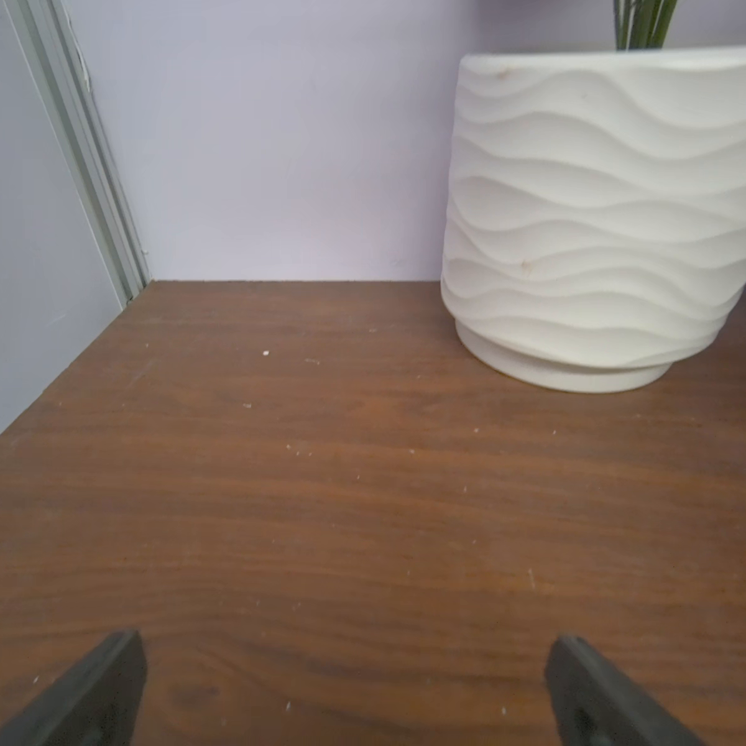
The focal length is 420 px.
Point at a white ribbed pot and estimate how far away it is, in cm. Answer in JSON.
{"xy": [633, 169], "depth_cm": 21.2}
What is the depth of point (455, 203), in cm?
29.2
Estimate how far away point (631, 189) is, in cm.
21.6
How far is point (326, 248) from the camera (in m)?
0.474
